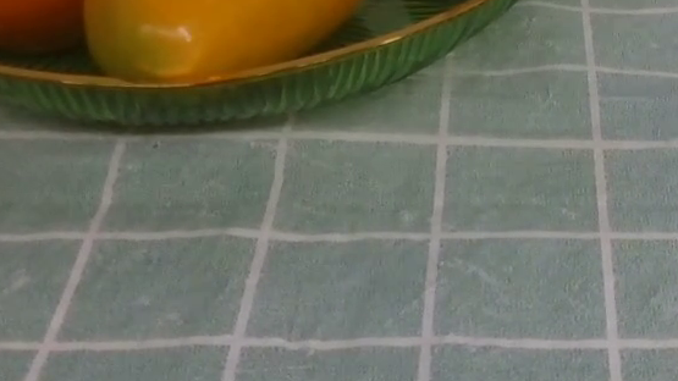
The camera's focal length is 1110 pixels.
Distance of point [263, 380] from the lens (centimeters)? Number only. 27.5
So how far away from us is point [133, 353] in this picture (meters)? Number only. 0.287
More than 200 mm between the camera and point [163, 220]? Yes
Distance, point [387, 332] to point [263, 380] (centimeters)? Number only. 3.2
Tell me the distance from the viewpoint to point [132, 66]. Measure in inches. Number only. 12.6
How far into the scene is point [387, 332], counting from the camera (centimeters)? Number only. 28.1
